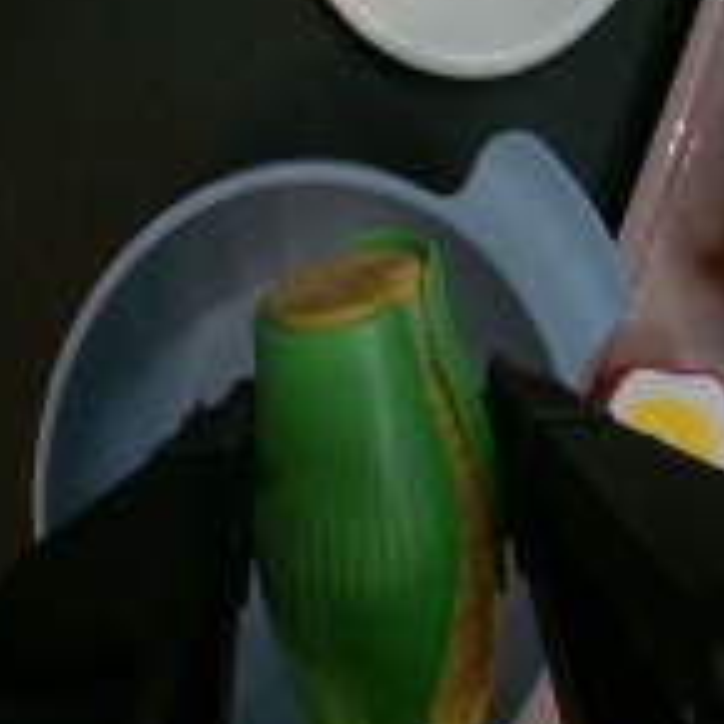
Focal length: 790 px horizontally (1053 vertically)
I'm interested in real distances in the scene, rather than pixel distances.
[request] How far would I have to move to get from the point at 481,611 to the point at 526,516 in a straight line?
[reply] Around 1.5 cm, point to point.
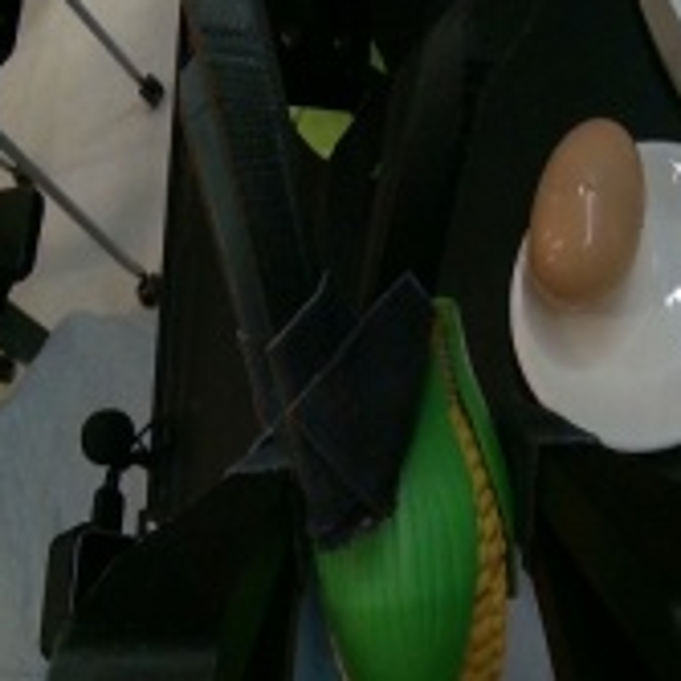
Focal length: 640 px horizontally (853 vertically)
[request] How far would I have to move to get from the point at 148,360 to the point at 654,279 in a straight line?
[reply] Around 50.2 cm, point to point.
